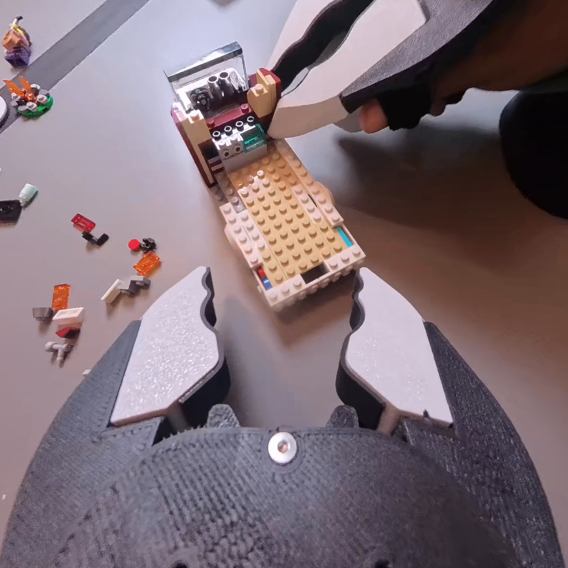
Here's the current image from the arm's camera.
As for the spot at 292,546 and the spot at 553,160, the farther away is the spot at 553,160.
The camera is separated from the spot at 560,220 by 166 millimeters.
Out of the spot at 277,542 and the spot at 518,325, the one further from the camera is the spot at 518,325.
